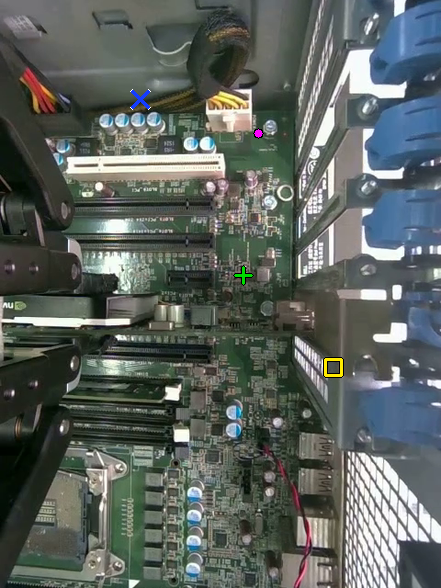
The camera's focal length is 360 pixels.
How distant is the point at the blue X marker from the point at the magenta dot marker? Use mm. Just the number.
70
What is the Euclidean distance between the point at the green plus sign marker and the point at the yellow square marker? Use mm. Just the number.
109
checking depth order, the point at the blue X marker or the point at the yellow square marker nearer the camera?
point at the yellow square marker
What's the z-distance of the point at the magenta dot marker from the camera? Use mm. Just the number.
201
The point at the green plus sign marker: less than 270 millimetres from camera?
yes
